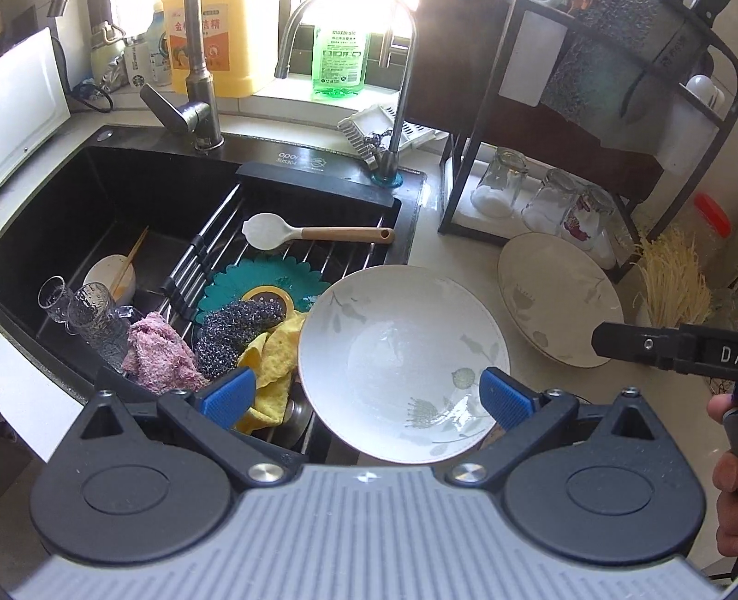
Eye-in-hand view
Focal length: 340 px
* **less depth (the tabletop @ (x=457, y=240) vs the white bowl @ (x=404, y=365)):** the white bowl
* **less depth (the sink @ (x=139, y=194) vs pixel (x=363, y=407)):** pixel (x=363, y=407)
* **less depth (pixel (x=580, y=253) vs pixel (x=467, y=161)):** pixel (x=467, y=161)
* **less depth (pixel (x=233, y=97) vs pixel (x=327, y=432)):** pixel (x=327, y=432)
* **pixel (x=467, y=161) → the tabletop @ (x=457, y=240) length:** 11cm
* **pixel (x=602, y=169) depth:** 39cm
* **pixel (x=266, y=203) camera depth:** 46cm
